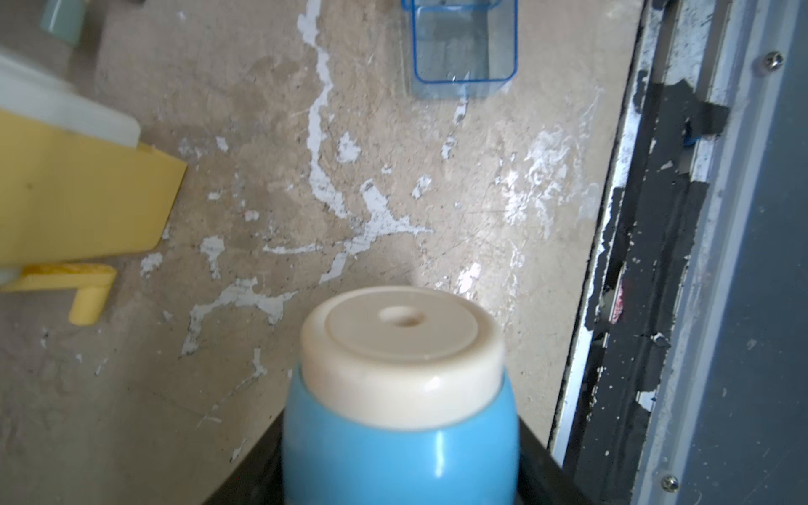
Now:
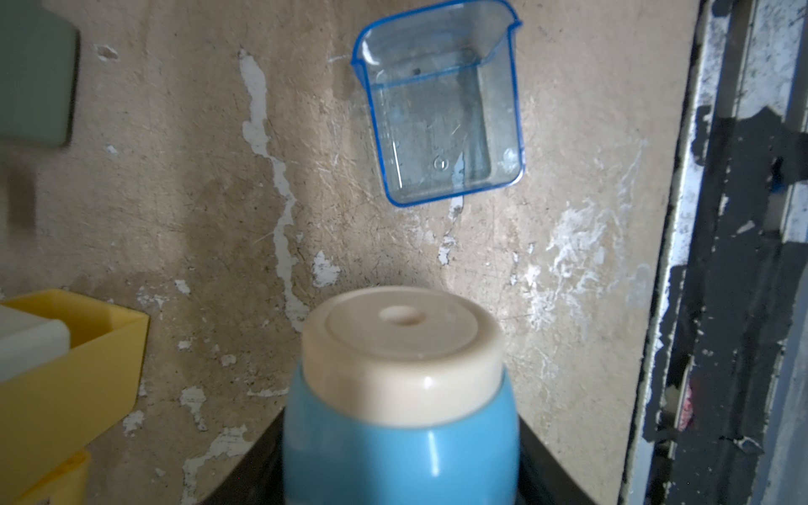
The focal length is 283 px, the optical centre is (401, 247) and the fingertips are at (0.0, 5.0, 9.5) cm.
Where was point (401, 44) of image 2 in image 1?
out of view
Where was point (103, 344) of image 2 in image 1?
[155, 159]
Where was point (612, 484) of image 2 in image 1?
[558, 365]
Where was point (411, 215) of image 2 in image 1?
[424, 114]
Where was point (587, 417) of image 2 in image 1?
[543, 304]
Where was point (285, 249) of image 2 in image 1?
[317, 125]
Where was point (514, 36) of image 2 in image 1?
out of view
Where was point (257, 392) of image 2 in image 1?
[273, 249]
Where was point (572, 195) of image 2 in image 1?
[547, 120]
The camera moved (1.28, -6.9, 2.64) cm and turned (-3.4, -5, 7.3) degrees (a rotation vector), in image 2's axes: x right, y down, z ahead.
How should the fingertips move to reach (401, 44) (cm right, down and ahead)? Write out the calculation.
Match in image 1: out of view, so can't triangulate
Estimated depth ≈ 12.1 cm
Right of the camera ≈ 0.0 cm
Down from the camera ≈ -8.2 cm
From the fingertips = (right, down, depth) - fingertips = (0.0, -8.2, 12.1) - (0.0, 5.0, 9.5) = (0.0, -13.2, 2.6) cm
Would closing now pinch that exact spot? no
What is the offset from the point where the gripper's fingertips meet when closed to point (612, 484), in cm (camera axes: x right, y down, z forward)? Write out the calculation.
Match in image 1: (558, 365)
Lens distortion: small
With the camera's turn undone = (558, 365) rotated by (3.4, 5, -7.3) degrees = (602, 329)
Parallax in y = 329 - 484 = -155 px
Pixels from centre = 329 - 247 = 82 px
Depth = (focal length * move down - pixels from centre * move ahead) / parallax = (283 * (-6.9) - 82 * 2.64) / (-155) = (-1952.7 - 216.48) / (-155) = -2169.18 / (-155) = 14.0 cm
Right of the camera ≈ 10.5 cm
Down from the camera ≈ 11.0 cm
From the fingertips = (right, down, depth) - fingertips = (10.5, 11.0, 14.0) - (0.0, 5.0, 9.5) = (10.5, 6.0, 4.5) cm
Would closing now pinch that exact spot? no
